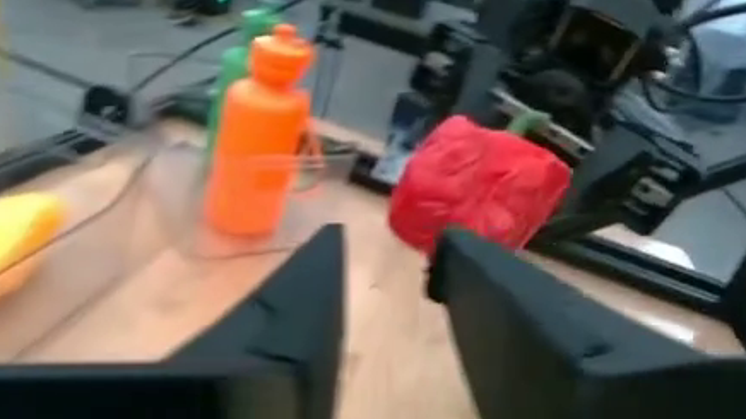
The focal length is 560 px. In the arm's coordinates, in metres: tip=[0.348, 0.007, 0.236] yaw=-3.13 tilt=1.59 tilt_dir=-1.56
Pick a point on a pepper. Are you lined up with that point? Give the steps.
Pepper: at (478, 182)
Where the gripper would land if lowered vertically: below the picture
Error right in the picture ≈ 0.069 m
Error up in the picture ≈ 0.155 m
Picture right, in the arm's axes = (cos(yaw), sin(yaw)) = (cos(-3.13), sin(-3.13)) = (-1.000, -0.012)
Picture up, in the arm's axes = (-sin(yaw), cos(yaw)) = (0.012, -1.000)
Move = error right * picture right + error up * picture up = 0.069 * (-1.000, -0.012) + 0.155 * (0.012, -1.000) = (-0.067, -0.156) m
Goal = tip + move = (0.348, 0.007) + (-0.067, -0.156) = (0.281, -0.149) m
Length of the move = sqrt((-0.067)^2 + (-0.156)^2) = 0.170 m
Lined up (within 0.02 m)? 0.170 >= 0.02, so no
